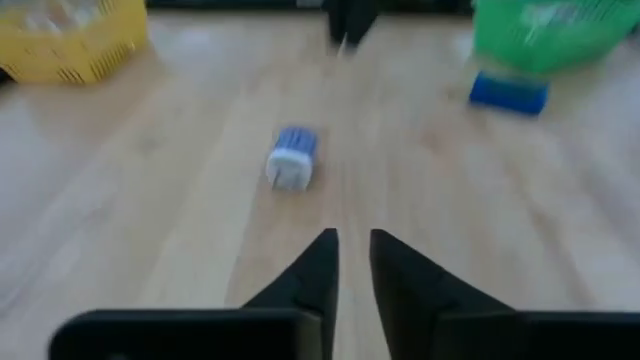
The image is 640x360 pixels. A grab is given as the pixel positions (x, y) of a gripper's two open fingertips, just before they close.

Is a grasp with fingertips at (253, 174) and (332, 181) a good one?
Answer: Yes

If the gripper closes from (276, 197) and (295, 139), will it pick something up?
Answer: Yes

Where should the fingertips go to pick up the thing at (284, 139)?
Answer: [[263, 165], [330, 168]]

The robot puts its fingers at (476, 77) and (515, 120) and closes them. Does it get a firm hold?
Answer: Yes

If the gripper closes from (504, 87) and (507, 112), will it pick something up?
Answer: Yes

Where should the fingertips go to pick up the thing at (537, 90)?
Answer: [[459, 91], [554, 103]]

